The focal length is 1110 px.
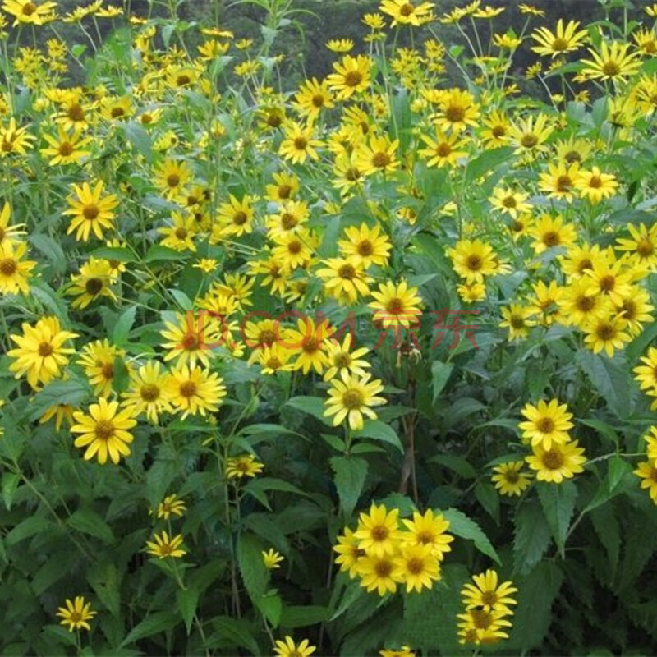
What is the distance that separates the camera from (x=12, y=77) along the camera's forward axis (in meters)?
3.45

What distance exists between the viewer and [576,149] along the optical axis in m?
2.11

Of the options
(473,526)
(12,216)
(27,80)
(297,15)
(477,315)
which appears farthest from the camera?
(297,15)

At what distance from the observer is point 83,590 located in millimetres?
1940

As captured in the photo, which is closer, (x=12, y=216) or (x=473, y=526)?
(x=473, y=526)

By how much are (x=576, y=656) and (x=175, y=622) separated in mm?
658

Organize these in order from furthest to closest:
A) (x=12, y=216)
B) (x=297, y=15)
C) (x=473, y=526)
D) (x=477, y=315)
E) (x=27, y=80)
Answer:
(x=297, y=15)
(x=27, y=80)
(x=12, y=216)
(x=477, y=315)
(x=473, y=526)

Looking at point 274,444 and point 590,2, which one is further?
point 590,2

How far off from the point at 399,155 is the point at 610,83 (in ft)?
4.69

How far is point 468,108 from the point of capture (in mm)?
1996

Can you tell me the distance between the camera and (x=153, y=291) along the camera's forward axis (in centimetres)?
223

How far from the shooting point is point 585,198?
193cm

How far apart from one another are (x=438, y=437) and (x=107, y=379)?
62cm

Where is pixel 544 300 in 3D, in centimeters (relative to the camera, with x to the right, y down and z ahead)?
(33, -4, 171)

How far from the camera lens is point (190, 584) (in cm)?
174

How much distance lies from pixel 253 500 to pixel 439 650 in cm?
40

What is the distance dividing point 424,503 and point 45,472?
64 cm

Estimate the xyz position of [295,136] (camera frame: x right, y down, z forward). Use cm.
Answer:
(-7, -39, 224)

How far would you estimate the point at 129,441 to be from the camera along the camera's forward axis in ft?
5.28

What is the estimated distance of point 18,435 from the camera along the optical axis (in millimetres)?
1769

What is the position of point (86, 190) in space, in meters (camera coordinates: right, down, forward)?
(-0.45, -0.26, 2.06)

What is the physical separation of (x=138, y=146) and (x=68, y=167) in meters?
0.37
